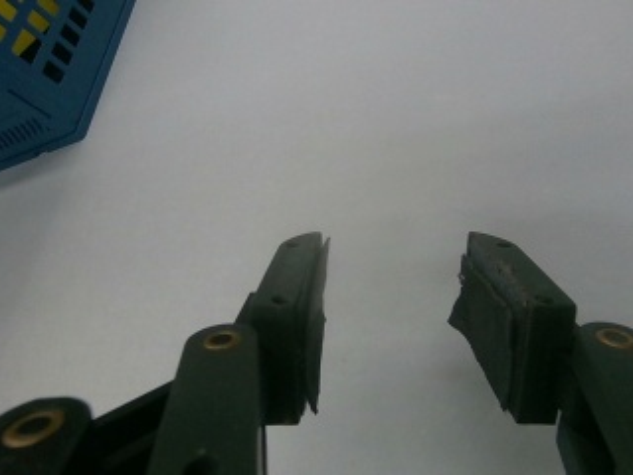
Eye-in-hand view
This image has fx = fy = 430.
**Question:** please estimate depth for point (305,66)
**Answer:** 8.7 inches or so.

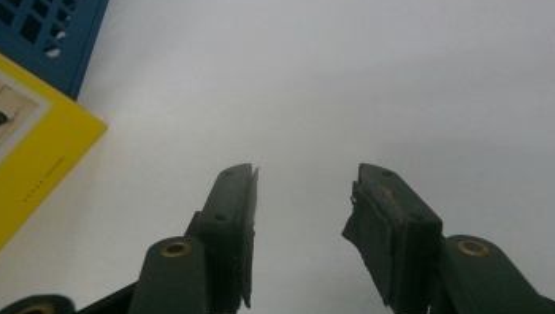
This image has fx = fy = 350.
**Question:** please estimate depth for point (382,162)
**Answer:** 6.6 inches or so.

